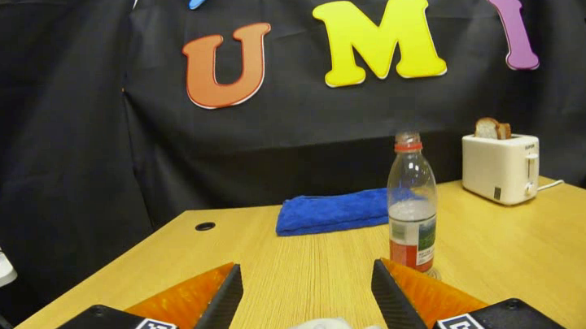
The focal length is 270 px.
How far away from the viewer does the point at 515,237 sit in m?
Depth: 0.296 m.
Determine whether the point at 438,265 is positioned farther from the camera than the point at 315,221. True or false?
False.
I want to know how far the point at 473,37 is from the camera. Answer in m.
Maybe 0.508 m.
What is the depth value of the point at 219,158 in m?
It's 0.736 m away.
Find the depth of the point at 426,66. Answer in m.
That's 0.571 m.
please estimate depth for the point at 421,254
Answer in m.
Somewhere near 0.246 m.
